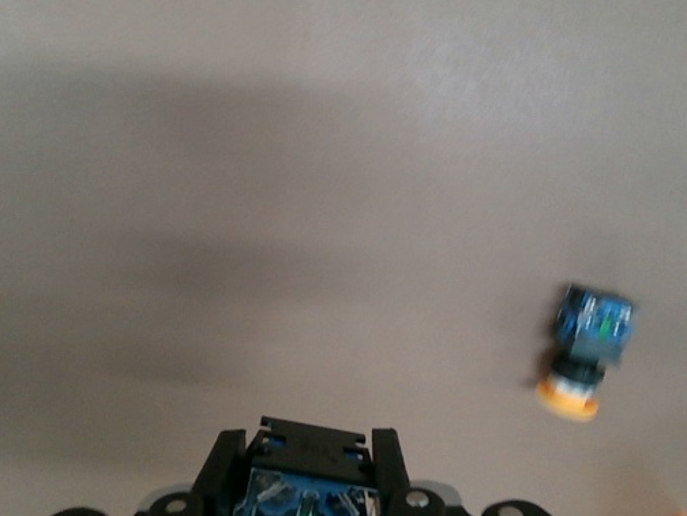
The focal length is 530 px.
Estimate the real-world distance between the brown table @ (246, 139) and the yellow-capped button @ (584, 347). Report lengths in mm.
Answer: 233
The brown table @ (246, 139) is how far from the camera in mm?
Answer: 302
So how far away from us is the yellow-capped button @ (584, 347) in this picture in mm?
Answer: 312
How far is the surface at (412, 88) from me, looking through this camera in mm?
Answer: 293
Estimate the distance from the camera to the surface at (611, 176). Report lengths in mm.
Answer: 308
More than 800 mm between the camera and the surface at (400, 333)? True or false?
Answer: false
